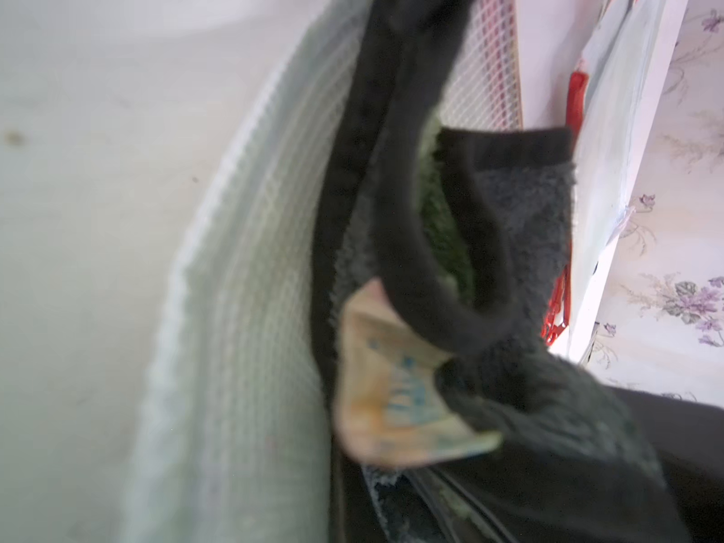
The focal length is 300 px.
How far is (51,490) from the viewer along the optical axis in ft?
0.153

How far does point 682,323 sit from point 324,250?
29.83 inches

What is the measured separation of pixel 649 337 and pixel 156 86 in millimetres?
813

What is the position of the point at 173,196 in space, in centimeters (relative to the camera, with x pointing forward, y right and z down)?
(4.6, -3.1, -1.1)

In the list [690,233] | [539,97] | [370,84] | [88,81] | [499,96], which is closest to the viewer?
[88,81]

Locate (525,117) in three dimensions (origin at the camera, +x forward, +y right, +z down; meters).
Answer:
(0.132, 0.067, -0.060)

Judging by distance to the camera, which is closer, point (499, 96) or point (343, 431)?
point (343, 431)

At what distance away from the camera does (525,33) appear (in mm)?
112

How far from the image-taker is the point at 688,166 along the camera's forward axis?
1.659 feet

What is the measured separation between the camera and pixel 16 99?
33 millimetres

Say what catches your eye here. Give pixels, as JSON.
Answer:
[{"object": "bag", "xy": [255, 281]}]

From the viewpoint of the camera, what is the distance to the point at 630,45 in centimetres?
21.3

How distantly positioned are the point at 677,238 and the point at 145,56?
0.736 m

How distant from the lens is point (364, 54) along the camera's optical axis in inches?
2.42

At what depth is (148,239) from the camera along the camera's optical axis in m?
0.046

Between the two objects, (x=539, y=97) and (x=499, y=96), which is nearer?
(x=499, y=96)

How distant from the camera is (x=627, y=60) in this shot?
8.66 inches

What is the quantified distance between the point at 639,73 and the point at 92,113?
0.362 m
